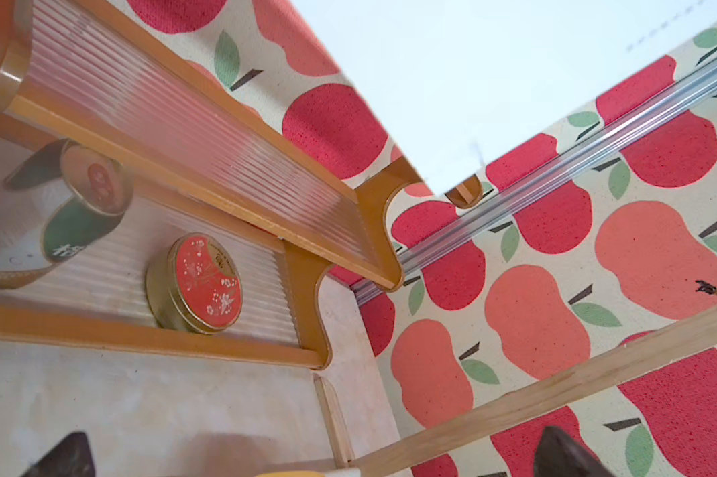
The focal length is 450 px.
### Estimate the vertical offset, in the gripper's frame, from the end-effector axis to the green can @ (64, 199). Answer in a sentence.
Move 3.3 cm down.

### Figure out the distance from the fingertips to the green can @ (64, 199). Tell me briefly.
Close to 22.7 cm.

